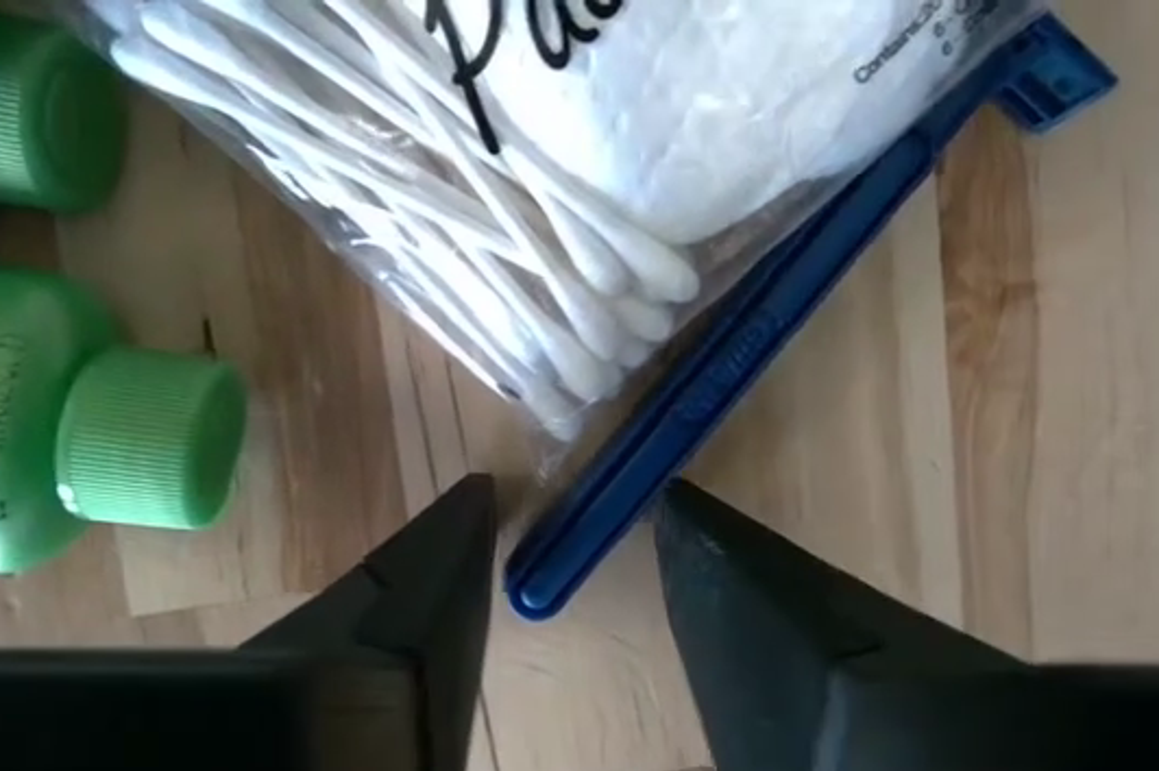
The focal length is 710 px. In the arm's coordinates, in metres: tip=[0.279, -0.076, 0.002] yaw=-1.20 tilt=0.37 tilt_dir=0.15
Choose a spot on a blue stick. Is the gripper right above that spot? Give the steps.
Blue stick: pixel (791, 286)
Spot straight below the gripper: (577, 520)
Offset right in the picture ≈ 0.026 m
Offset up in the picture ≈ 0.034 m
Picture right, in the arm's axes = (cos(yaw), sin(yaw)) = (cos(-1.20), sin(-1.20)) = (0.362, -0.932)
Picture up, in the arm's axes = (-sin(yaw), cos(yaw)) = (0.932, 0.362)
Move = offset right * picture right + offset up * picture up = 0.026 * (0.362, -0.932) + 0.034 * (0.932, 0.362) = (0.041, -0.012) m
New position = tip + move = (0.279, -0.076) + (0.041, -0.012) = (0.320, -0.088) m
Distance to move = sqrt(0.041^2 + (-0.012)^2) = 0.043 m
Lined up (within 0.02 m)? 0.043 >= 0.02, so no
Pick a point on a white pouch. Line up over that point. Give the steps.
White pouch: pixel (770, 90)
Spot straight below the gripper: (577, 520)
Offset right in the picture ≈ 0.016 m
Offset up in the picture ≈ 0.052 m
Picture right, in the arm's axes = (cos(yaw), sin(yaw)) = (cos(-1.20), sin(-1.20)) = (0.362, -0.932)
Picture up, in the arm's axes = (-sin(yaw), cos(yaw)) = (0.932, 0.362)
Move = offset right * picture right + offset up * picture up = 0.016 * (0.362, -0.932) + 0.052 * (0.932, 0.362) = (0.054, 0.004) m
New position = tip + move = (0.279, -0.076) + (0.054, 0.004) = (0.333, -0.072) m
Distance to move = sqrt(0.054^2 + 0.004^2) = 0.054 m
Lined up before moving (within 0.02 m)? 0.054 >= 0.02, so no
